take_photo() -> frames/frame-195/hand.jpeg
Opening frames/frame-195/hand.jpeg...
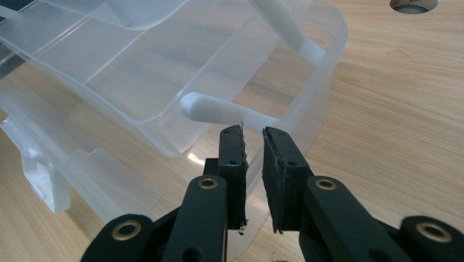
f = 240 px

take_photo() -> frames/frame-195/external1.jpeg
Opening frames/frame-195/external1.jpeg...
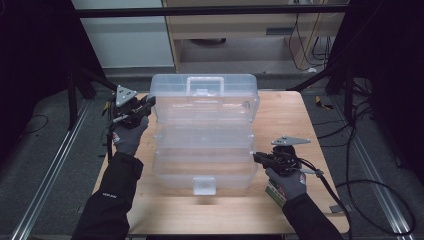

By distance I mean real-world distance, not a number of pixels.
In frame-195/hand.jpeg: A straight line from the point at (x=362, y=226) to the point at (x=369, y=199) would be 156 mm long.
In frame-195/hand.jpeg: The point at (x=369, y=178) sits 193 mm from the camera.
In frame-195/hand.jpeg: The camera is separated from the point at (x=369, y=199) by 184 mm.
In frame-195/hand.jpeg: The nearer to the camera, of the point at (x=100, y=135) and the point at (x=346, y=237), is the point at (x=346, y=237).
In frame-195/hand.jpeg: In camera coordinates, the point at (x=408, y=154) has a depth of 197 mm.
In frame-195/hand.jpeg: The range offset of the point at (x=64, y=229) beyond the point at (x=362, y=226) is 174 mm.
